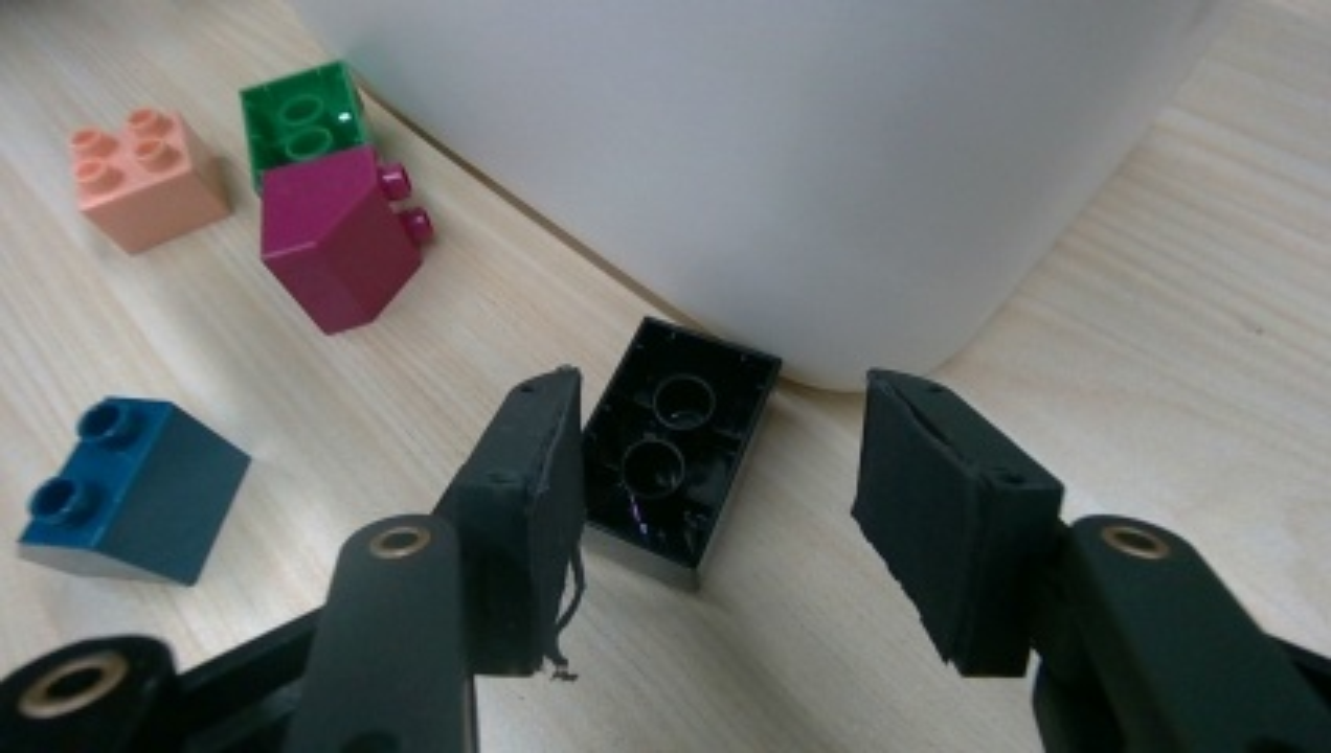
farther target (the blue brick @ (130, 509), the green brick @ (302, 108)) ... The green brick.
required jaw opening for the black plastic building brick @ (667, 434) ... 1.2 inches.
depth at the black plastic building brick @ (667, 434) ... 5.5 inches.
the black plastic building brick @ (667, 434) size along longest axis ... 2.0 inches.
